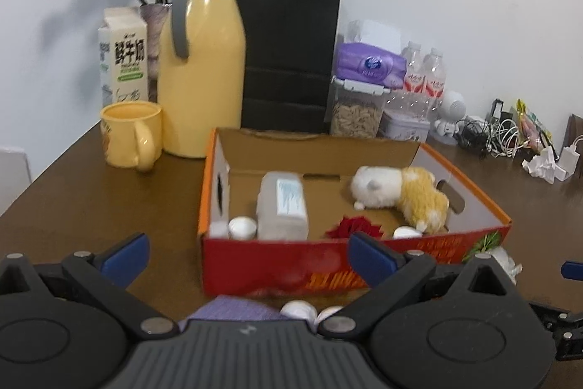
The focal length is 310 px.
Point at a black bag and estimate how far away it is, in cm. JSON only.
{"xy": [287, 45], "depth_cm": 55.1}
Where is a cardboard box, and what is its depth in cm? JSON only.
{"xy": [334, 266], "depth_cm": 23.3}
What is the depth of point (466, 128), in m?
0.673
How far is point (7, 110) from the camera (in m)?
0.706
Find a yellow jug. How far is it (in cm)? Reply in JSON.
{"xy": [201, 66], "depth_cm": 42.4}
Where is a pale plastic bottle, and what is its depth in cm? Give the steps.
Location: (282, 208)
Opposite edges: (256, 206), (306, 206)
Apparent span = 306 - 256 = 50 px
True span: about 4.5 cm
Distance = focal length * true span / apparent span = 310 * 4.5 / 50 = 27.9 cm
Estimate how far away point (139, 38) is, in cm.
49.9
